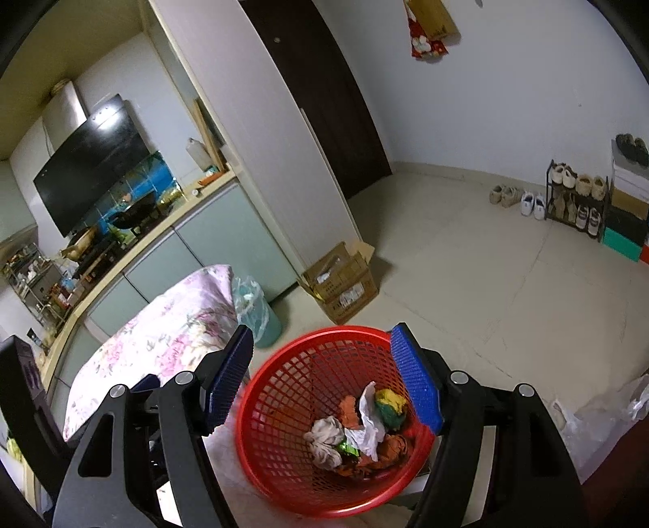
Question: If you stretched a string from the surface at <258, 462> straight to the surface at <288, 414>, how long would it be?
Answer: 9.5 cm

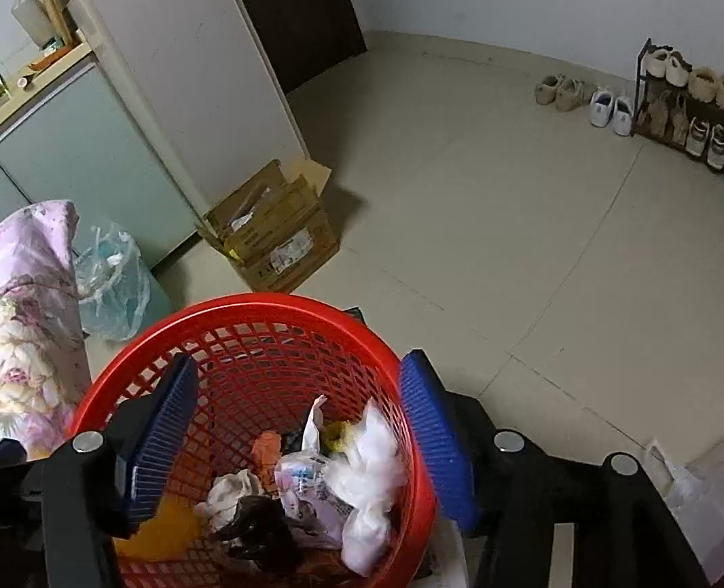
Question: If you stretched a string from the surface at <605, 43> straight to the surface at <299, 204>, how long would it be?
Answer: 132.2 cm

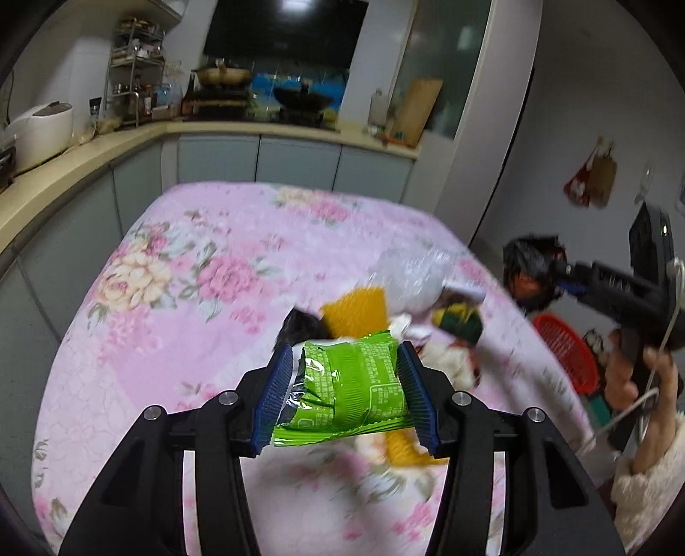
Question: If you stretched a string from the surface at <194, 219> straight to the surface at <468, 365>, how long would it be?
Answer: 41.9 cm

